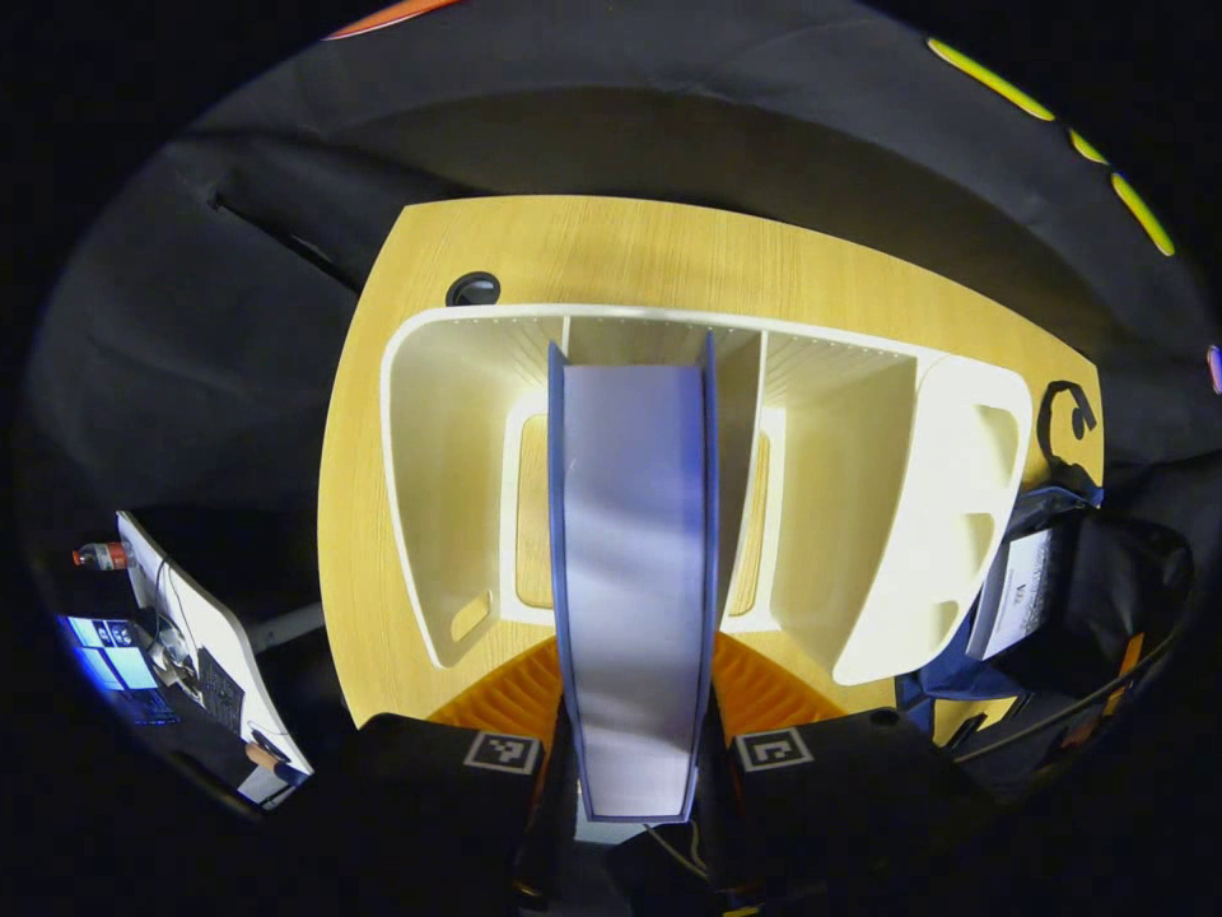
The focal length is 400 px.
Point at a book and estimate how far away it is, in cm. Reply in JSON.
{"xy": [632, 561], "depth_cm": 9.3}
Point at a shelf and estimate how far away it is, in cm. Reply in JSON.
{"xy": [441, 510], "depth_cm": 20.2}
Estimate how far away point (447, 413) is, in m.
0.198
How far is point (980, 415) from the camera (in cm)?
15.5
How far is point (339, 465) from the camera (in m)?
0.294
